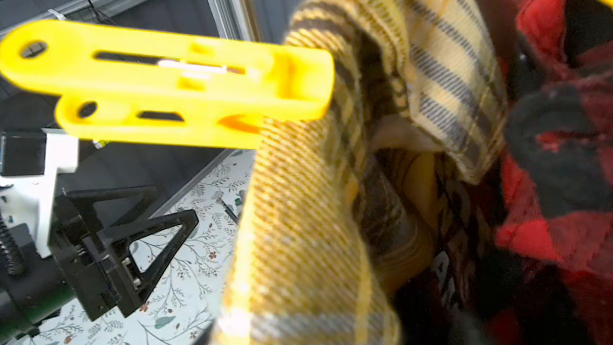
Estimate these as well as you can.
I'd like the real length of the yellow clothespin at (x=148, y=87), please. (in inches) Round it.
about 2 inches

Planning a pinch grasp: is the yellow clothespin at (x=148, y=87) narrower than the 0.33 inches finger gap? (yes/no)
no

